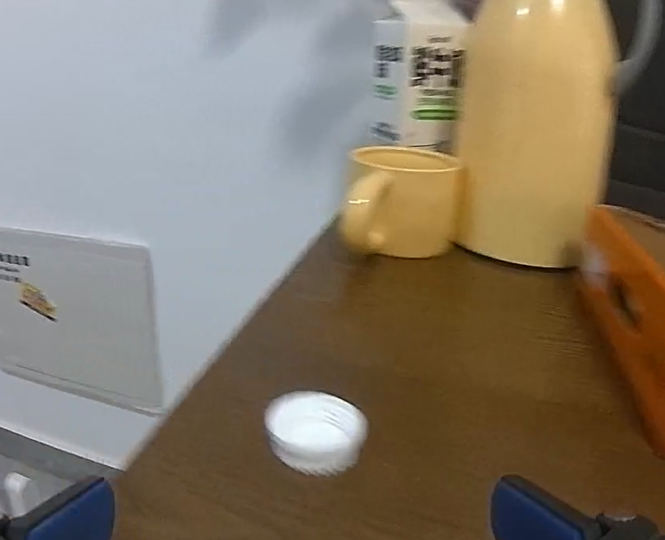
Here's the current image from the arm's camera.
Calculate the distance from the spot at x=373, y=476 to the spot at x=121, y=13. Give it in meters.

roughly 0.791m

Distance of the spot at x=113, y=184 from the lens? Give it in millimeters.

roughly 893mm

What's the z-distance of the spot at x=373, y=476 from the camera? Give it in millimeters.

roughly 252mm

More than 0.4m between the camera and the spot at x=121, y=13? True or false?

true

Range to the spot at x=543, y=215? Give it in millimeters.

roughly 477mm

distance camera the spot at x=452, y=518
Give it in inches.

roughly 9.0in

